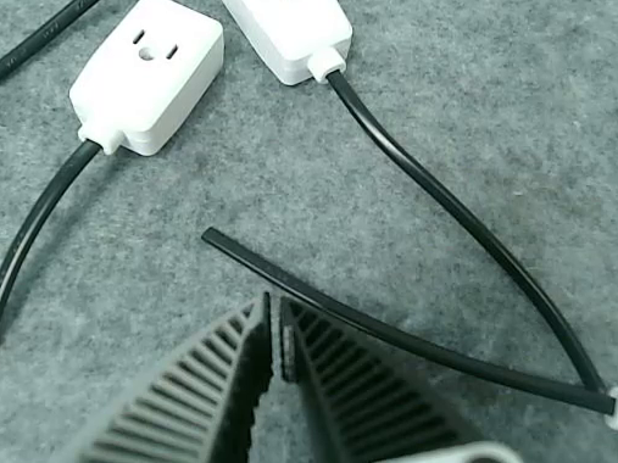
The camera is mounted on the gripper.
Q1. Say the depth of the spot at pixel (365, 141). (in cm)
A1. 18.7 centimetres

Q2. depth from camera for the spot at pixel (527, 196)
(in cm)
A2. 18.4 centimetres

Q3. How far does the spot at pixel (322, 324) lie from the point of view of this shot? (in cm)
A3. 11.7 centimetres

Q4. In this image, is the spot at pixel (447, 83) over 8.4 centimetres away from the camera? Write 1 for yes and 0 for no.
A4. 1

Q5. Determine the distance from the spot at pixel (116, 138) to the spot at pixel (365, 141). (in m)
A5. 0.079 metres

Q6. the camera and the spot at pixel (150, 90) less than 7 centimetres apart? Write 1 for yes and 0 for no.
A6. 0

